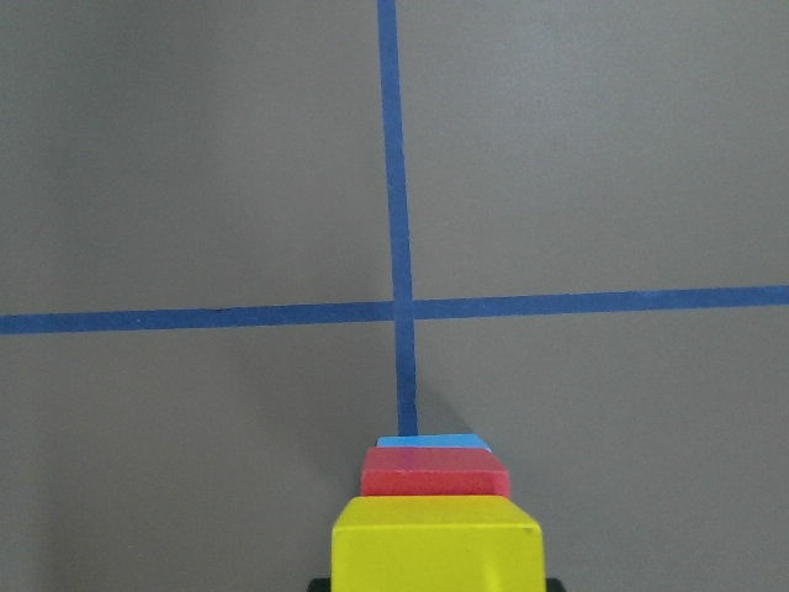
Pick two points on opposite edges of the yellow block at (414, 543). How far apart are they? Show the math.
Physical span ≈ 5.6 cm
Endpoints: (332, 543), (541, 543)
Span in pixels = 541 − 332 = 209 px
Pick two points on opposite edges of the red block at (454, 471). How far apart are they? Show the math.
Physical span ≈ 5.2 cm
Endpoints: (363, 471), (507, 472)
Span in pixels = √((507 − 363)² + (472 − 471)²) = 144 px
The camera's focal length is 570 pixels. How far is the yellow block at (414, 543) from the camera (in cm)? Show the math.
Depth = focal length × physical span / span in pixels = 570 × 5.6 / 209 = 15.3 cm
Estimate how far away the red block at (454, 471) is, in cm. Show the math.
Depth = focal length × physical span / span in pixels = 570 × 5.2 / 144 = 20.6 cm
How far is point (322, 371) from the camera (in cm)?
29.3
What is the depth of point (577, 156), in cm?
30.1
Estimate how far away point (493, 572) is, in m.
0.149
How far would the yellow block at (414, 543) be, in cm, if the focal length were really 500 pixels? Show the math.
Depth = focal length × physical span / span in pixels = 500 × 5.6 / 209 = 13.4 cm
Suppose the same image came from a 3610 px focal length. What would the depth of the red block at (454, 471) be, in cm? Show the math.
Depth = focal length × physical span / span in pixels = 3610 × 5.2 / 144 = 130.4 cm
